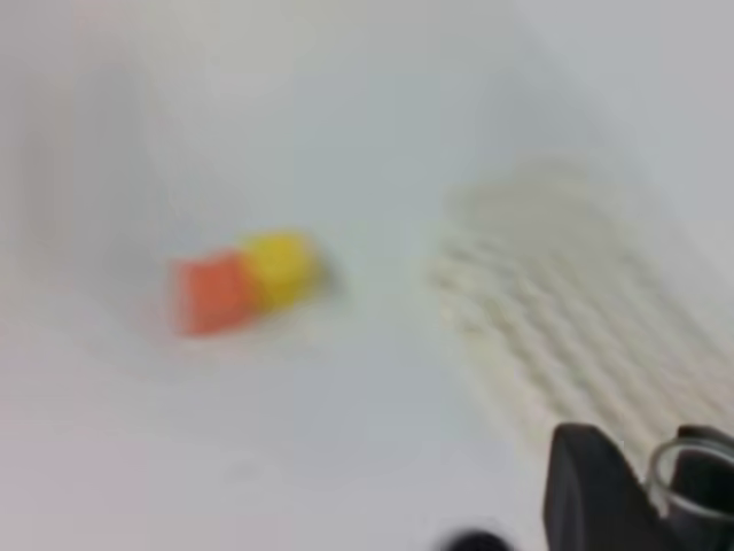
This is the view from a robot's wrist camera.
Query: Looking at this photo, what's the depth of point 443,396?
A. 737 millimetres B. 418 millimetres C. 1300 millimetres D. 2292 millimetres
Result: B.
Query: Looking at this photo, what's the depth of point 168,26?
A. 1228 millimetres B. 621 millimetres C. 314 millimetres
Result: B.
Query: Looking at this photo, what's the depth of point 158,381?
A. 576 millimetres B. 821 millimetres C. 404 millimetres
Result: C.
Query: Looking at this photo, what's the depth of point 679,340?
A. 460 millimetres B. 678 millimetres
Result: A.
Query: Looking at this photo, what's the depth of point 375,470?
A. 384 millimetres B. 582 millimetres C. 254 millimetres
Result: A.
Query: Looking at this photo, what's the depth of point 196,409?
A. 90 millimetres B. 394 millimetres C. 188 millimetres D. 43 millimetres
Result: B.
